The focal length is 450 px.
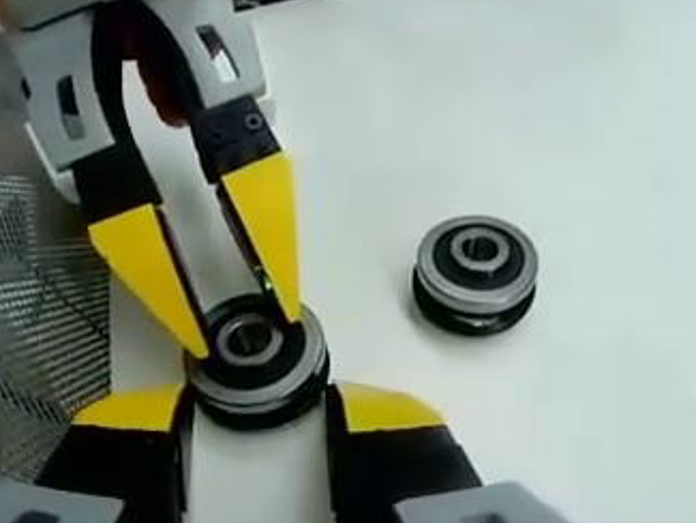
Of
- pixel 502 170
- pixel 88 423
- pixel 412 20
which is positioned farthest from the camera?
pixel 412 20

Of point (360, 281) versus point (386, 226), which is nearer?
point (360, 281)

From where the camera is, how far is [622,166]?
204mm

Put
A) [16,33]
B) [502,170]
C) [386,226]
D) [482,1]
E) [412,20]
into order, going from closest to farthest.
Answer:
[16,33]
[386,226]
[502,170]
[412,20]
[482,1]

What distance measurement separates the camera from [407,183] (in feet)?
0.694

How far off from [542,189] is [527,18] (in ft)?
1.012

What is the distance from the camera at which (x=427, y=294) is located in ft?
0.478

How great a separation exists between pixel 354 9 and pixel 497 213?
386mm

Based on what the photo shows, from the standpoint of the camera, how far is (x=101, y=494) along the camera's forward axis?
2.58 inches

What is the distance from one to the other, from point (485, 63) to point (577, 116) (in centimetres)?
10.0

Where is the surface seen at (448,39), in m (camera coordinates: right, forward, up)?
(0.096, 0.358, 0.186)

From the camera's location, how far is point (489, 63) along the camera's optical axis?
311mm

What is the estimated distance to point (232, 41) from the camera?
0.434ft

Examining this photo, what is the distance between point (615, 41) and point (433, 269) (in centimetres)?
35.7

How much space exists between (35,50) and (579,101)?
29.8cm

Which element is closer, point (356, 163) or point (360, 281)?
point (360, 281)

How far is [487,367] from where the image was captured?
0.138 m

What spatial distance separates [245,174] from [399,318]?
72 millimetres

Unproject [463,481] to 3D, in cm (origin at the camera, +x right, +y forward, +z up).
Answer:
(2.4, 7.8, -4.2)

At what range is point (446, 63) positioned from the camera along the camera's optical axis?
0.317 meters

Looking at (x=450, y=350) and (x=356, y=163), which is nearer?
(x=450, y=350)

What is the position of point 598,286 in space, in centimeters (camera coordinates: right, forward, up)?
(9.6, 15.5, -1.4)

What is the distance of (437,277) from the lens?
14.4 cm
